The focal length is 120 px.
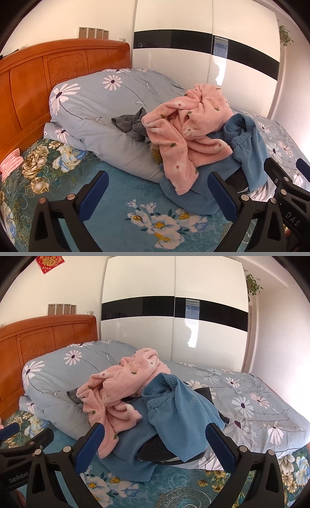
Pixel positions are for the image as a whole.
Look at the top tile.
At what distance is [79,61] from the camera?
1.912 feet

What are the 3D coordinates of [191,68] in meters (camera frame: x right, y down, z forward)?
(0.417, -0.815, 1.214)

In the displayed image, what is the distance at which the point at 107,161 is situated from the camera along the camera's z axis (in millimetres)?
383

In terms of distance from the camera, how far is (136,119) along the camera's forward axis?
1.644 ft

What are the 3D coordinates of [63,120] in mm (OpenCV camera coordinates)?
(-451, -76, 444)

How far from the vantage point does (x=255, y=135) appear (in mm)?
217

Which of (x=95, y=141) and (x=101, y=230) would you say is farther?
(x=95, y=141)

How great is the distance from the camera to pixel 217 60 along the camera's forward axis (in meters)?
1.048

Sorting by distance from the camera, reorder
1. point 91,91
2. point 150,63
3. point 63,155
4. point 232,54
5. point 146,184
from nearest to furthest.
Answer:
point 146,184
point 63,155
point 91,91
point 232,54
point 150,63

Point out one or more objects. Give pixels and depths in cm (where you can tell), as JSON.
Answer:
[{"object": "pink flowered fleece garment", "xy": [186, 134], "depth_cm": 26.7}, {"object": "crumpled grey cloth", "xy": [132, 124]}, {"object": "pink-and-white zigzag cloth", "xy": [9, 165]}]

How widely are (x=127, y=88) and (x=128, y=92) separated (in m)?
0.034

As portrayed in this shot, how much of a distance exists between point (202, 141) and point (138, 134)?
259 millimetres

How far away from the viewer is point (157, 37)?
44.91 inches

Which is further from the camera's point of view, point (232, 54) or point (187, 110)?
point (232, 54)

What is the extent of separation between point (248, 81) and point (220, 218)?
1.507m

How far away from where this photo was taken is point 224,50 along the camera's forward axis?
37.43 inches

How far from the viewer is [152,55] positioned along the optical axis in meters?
1.272

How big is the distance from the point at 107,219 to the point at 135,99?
0.661m
